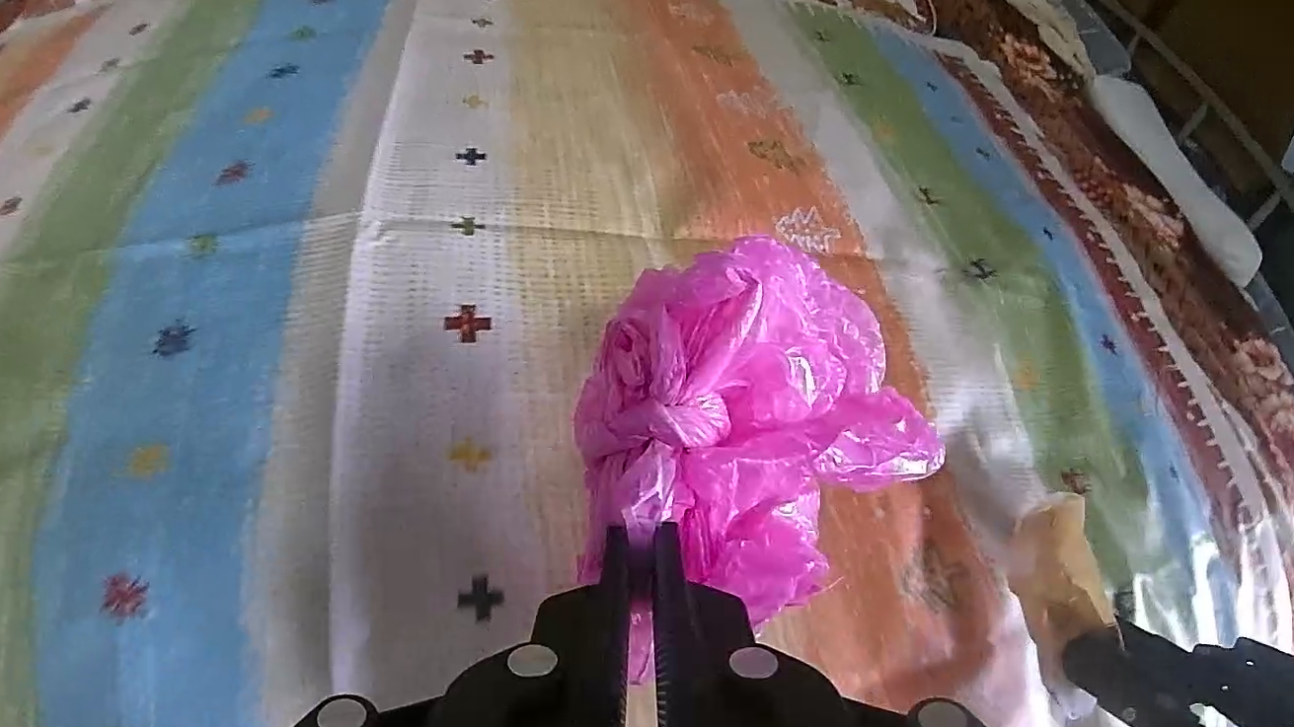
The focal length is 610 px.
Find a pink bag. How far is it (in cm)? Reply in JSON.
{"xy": [731, 386], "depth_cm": 13.0}
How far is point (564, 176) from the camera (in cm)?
31.7
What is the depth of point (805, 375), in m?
0.135
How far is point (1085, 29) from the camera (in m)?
0.727
